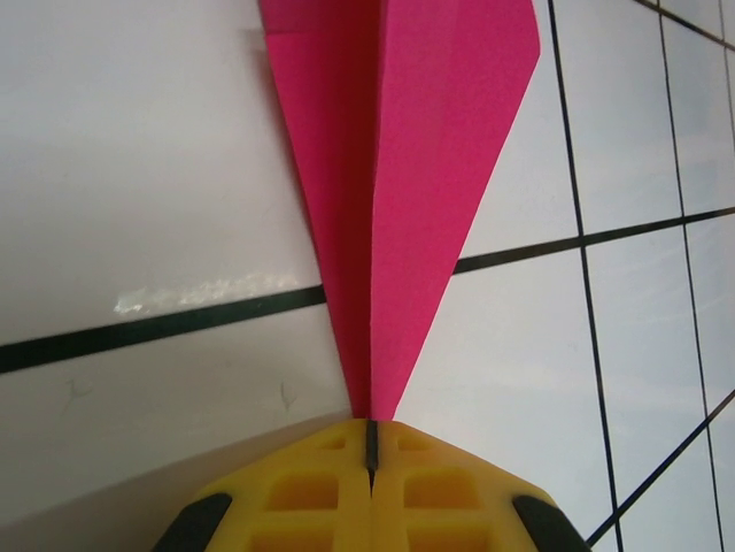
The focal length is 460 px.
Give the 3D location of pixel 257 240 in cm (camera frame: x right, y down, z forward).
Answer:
(-2.0, -0.7, 8.6)

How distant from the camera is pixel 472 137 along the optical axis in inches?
4.67

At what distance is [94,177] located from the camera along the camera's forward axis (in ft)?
0.229

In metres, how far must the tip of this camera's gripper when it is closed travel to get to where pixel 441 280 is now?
0.042

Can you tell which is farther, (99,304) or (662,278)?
(662,278)

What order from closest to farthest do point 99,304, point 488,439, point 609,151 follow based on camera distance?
point 99,304 → point 488,439 → point 609,151

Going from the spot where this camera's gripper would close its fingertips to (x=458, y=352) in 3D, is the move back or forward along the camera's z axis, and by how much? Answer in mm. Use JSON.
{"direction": "forward", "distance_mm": 24}

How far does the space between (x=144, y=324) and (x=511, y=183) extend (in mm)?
107

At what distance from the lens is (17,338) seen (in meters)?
0.063

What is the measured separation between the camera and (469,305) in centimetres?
12.1

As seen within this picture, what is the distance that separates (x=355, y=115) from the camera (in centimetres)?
9.7

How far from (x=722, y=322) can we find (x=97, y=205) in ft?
0.976

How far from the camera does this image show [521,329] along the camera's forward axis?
0.134m

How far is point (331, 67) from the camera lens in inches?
3.70

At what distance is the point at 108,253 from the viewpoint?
0.231ft

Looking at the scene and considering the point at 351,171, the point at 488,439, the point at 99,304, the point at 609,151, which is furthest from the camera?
the point at 609,151

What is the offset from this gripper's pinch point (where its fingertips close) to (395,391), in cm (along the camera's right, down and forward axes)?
(0.5, -0.9, 0.7)

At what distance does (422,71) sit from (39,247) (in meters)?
0.087

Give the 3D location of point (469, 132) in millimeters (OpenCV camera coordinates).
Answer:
(27, -38, 118)

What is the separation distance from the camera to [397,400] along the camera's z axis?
10.2cm

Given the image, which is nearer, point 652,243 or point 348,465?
point 348,465

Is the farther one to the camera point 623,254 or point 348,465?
point 623,254

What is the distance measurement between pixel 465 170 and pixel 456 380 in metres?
0.054

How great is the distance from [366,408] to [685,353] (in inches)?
7.38

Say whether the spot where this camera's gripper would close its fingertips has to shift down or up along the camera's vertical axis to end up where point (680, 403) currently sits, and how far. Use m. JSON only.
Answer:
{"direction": "down", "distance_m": 0.022}

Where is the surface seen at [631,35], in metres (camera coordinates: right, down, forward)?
(0.114, -0.104, 0.192)

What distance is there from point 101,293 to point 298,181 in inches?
1.62
